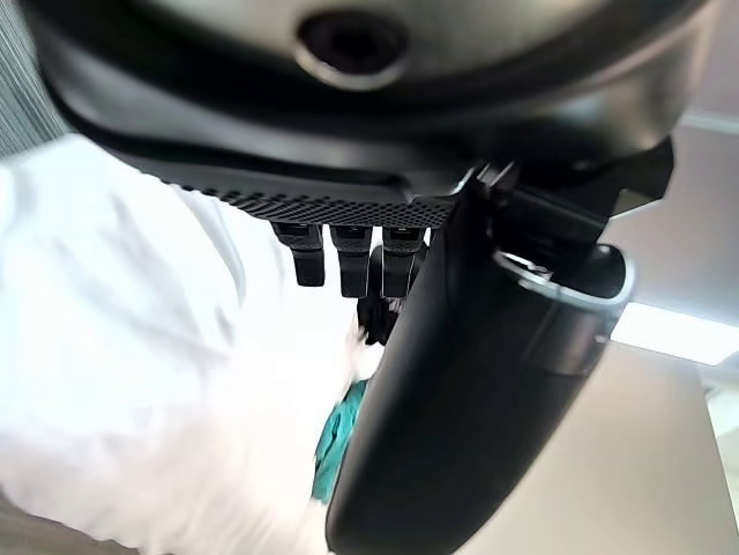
The z-distance from the camera to the spot at (111, 393) is 0.270 m.
The spot at (397, 533) is at a depth of 0.085 m.
The picture puts the spot at (435, 449) at a depth of 0.073 m.
The spot at (319, 298) and the spot at (342, 195) differ in depth, and the closer of them is the spot at (342, 195).
The distance from the spot at (258, 393) to the spot at (111, 393) is 0.112 m.
The estimated depth of the spot at (420, 331) from the camera is 0.069 m.
The spot at (258, 393) appears at a camera distance of 0.337 m.
